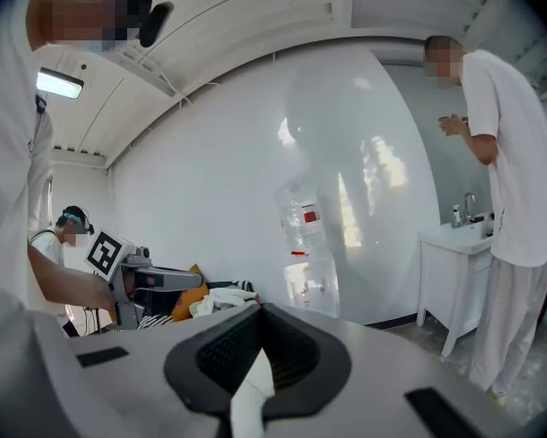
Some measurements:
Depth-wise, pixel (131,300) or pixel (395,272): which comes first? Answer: pixel (131,300)
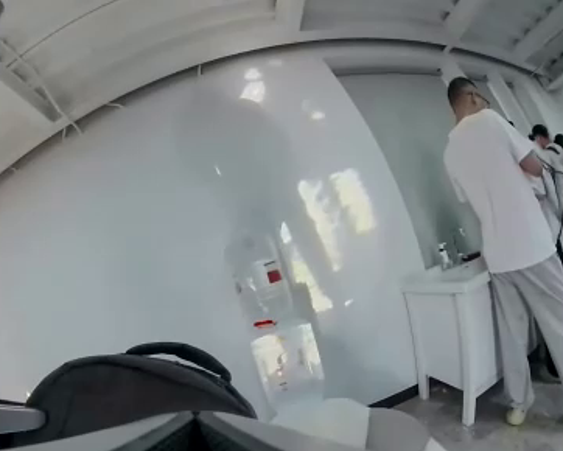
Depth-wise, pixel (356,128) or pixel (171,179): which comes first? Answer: pixel (171,179)
